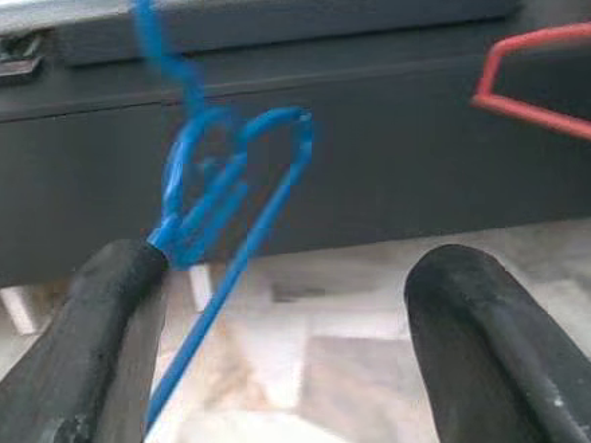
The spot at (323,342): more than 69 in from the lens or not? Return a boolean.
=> false
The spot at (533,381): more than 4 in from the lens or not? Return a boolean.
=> false
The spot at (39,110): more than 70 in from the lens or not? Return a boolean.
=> false
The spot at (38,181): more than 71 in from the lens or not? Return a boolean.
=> false
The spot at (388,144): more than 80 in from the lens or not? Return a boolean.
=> false
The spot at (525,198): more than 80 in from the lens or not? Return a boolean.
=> false
